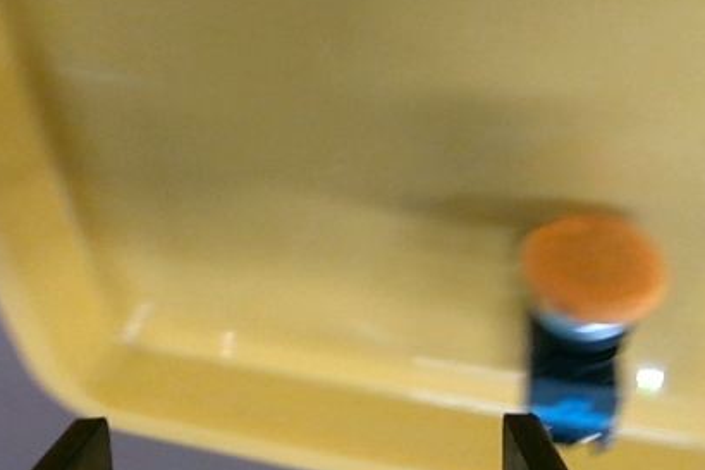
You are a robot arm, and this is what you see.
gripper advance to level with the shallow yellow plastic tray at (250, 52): 47 mm.
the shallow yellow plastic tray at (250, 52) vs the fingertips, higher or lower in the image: Higher.
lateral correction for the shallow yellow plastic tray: Left.
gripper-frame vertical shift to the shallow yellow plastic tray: Up: 94 mm.
